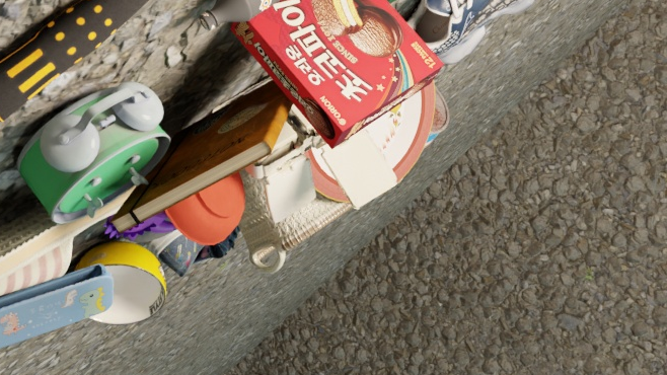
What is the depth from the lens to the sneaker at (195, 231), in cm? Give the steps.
Edges: (146, 242), (244, 192)
Real size across the line of sight ≈ 16.0 cm
Size in the image = √((244 − 146)² + (242 − 192)²) = 110 px
Focal length ≈ 930 px
Depth = focal length × real size / size in the image = 930 × 16.0 / 110 = 135.3 cm
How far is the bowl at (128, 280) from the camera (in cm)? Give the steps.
Edges: (73, 269), (162, 269)
Real size across the line of sight ≈ 11.0 cm
Size in the image = 162 − 73 = 89 px
Depth = focal length × real size / size in the image = 930 × 11.0 / 89 = 114.9 cm
